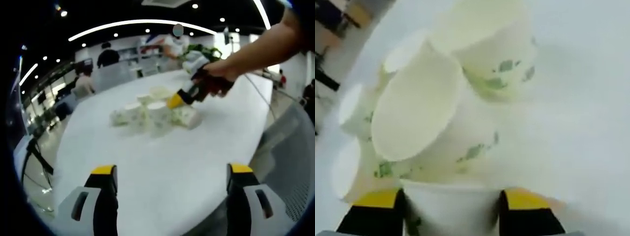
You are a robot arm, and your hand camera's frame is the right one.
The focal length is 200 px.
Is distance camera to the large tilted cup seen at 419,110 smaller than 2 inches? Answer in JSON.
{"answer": false}
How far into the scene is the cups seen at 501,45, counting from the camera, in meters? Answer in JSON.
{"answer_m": 0.117}
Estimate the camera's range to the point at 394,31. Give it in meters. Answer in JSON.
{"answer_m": 0.426}
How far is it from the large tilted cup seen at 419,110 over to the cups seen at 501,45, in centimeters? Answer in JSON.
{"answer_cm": 6.4}
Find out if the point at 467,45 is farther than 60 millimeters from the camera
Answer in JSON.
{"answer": true}
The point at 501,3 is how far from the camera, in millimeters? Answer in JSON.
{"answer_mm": 116}
